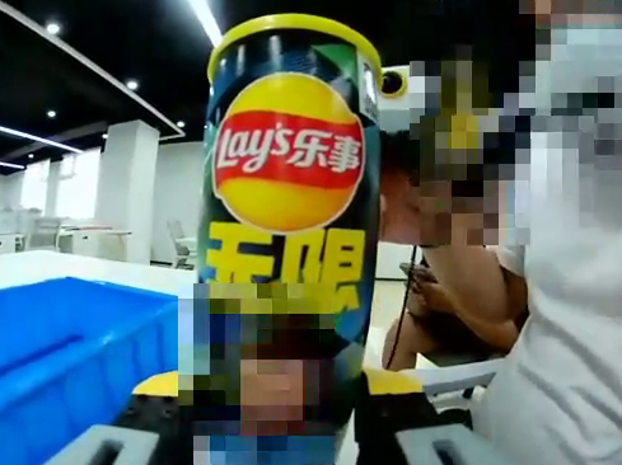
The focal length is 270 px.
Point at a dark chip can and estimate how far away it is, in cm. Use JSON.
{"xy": [290, 198], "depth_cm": 6.5}
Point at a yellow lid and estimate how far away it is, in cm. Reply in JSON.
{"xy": [283, 20], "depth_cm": 6.0}
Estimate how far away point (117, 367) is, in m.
0.12
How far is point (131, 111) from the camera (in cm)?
360.4
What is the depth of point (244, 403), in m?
0.07
